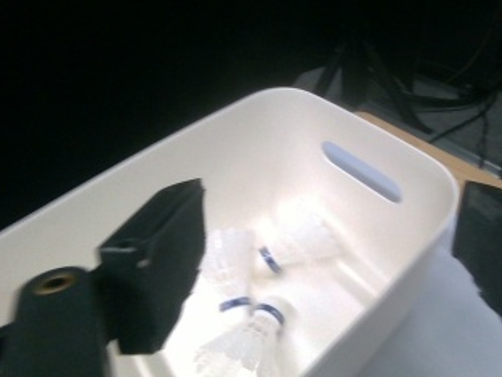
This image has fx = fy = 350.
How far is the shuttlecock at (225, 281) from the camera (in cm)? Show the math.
Real size ≈ 7.1 cm
Edges: (224, 314), (229, 229)
Size in pixels = √((229 - 224)² + (314 - 229)²) = 85 px
Distance from the camera = focal length × real size / size in pixels = 350 × 7.1 / 85 = 29.2 cm
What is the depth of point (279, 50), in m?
1.35
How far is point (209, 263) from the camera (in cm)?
30.4
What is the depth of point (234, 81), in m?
1.29
